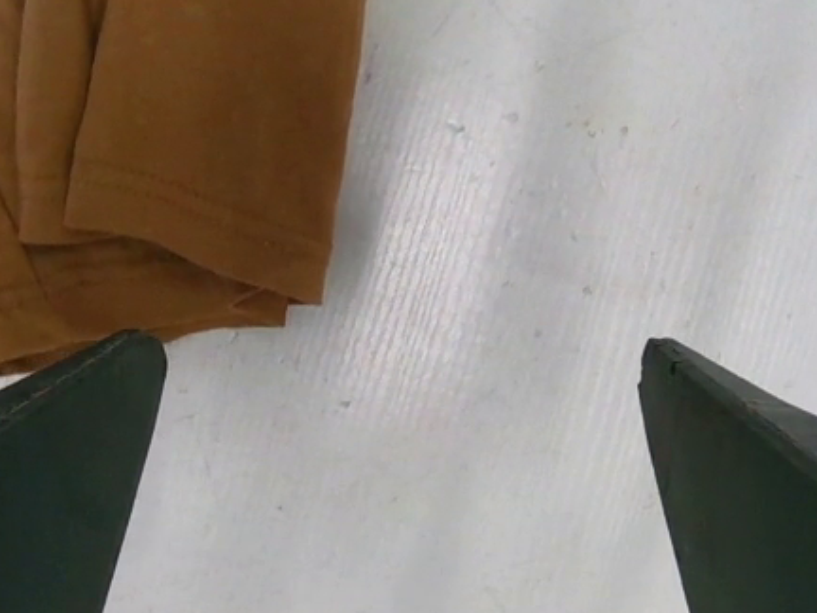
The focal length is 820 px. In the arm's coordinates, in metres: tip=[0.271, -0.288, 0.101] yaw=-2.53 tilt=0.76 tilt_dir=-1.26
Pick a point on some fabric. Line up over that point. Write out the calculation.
Fabric: at (131, 184)
Going straight down, the gripper lands at: (333, 276)
Error right in the picture ≈ -0.050 m
Error up in the picture ≈ 0.025 m
Picture right, in the arm's axes = (cos(yaw), sin(yaw)) = (cos(-2.53), sin(-2.53)) = (-0.819, -0.574)
Picture up, in the arm's axes = (-sin(yaw), cos(yaw)) = (0.574, -0.819)
Move = error right × picture right + error up × picture up = -0.050 × (-0.819, -0.574) + 0.025 × (0.574, -0.819) = (0.055, 0.008) m
Target = tip + move = (0.271, -0.288) + (0.055, 0.008) = (0.326, -0.280) m
Length of the move = √(0.055² + 0.008²) = 0.056 m
Lined up before the move (within 0.02 m)? 0.056 ≥ 0.02, so no
